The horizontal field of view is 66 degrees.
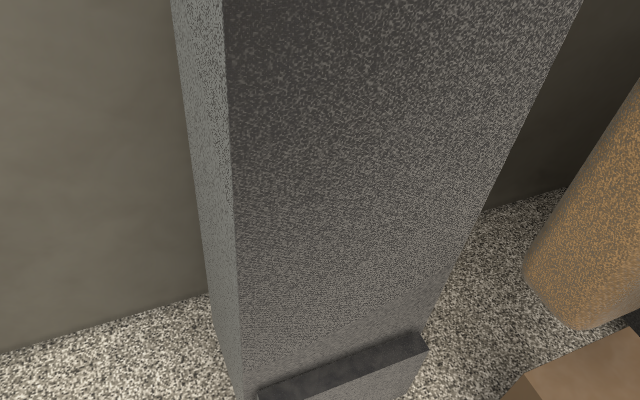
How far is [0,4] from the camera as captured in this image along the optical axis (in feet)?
2.826

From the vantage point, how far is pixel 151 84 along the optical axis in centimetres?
108.4

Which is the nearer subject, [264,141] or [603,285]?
[264,141]

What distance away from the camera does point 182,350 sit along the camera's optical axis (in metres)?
1.578

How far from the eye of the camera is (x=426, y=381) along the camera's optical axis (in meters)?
1.581

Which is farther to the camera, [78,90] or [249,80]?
[78,90]

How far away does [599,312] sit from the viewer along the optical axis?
1.015m

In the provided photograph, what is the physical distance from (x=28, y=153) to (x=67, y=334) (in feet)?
2.461

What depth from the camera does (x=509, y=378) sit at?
161.4cm

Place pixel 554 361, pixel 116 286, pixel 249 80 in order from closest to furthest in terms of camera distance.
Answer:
pixel 249 80 < pixel 554 361 < pixel 116 286

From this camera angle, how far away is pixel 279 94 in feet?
1.997

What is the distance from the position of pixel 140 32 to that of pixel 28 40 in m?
0.201

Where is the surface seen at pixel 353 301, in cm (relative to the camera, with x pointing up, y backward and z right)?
(-22.6, -109.7, 7.5)

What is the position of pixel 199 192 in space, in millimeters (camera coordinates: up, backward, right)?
(16, -1078, -264)

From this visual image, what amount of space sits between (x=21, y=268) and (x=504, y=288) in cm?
159.6

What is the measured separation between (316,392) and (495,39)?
0.917 metres

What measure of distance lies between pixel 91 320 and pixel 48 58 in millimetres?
931

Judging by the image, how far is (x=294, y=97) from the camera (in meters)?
0.621

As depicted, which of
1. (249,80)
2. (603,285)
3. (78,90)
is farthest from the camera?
(78,90)

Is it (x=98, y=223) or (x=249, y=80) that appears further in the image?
(x=98, y=223)

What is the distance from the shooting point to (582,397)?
3.667 feet

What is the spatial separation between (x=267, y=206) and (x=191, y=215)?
737 millimetres

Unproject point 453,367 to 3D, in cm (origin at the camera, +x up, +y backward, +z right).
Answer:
(-55.2, -162.2, 44.0)
